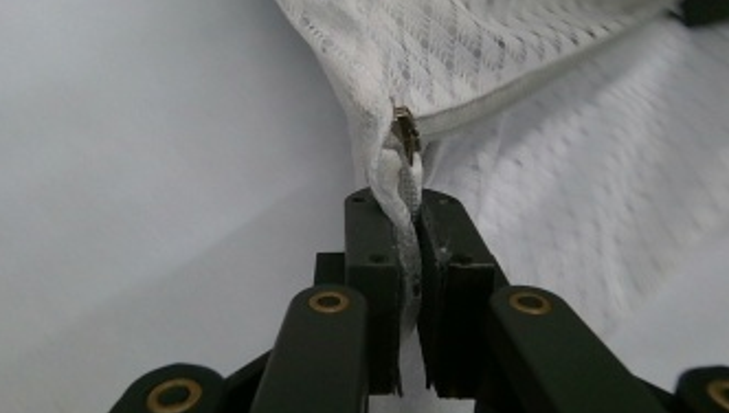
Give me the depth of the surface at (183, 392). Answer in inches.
2.3 in.
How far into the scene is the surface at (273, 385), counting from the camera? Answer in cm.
5.6 cm.
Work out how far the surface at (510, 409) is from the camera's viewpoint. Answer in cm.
7.0 cm.
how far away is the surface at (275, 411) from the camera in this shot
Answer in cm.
5.2 cm.
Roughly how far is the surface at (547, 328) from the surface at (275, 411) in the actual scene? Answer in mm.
38 mm.
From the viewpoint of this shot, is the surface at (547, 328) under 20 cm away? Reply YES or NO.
YES.
